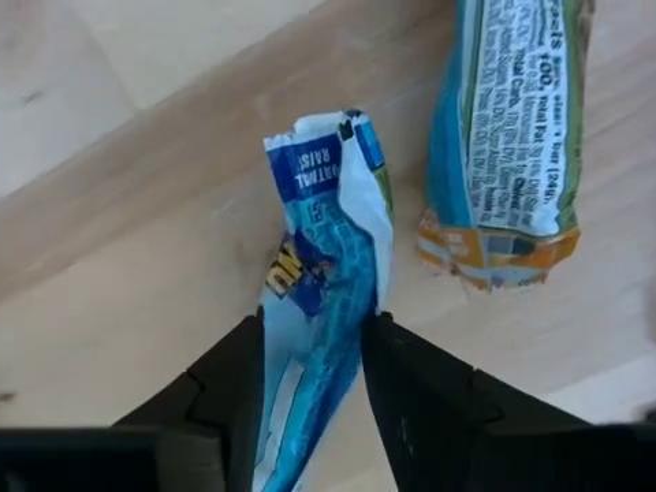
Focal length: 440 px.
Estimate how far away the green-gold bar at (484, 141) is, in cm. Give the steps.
Actual span ≈ 3.2 cm
Endpoints: (429, 139), (581, 147)
Span in the image = √((581 − 429)² + (147 − 139)²) = 152 px
Depth = focal length × actual span / span in the image = 440 × 3.2 / 152 = 9.3 cm
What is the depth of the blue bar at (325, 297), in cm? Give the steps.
Actual span ≈ 7.7 cm
Endpoints: (320, 440), (332, 112)
Span in the image = √((332 − 320)² + (440 − 112)²) = 328 px
Depth = focal length × actual span / span in the image = 440 × 7.7 / 328 = 10.3 cm
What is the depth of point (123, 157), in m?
0.124
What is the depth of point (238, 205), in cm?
12.8
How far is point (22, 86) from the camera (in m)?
0.117
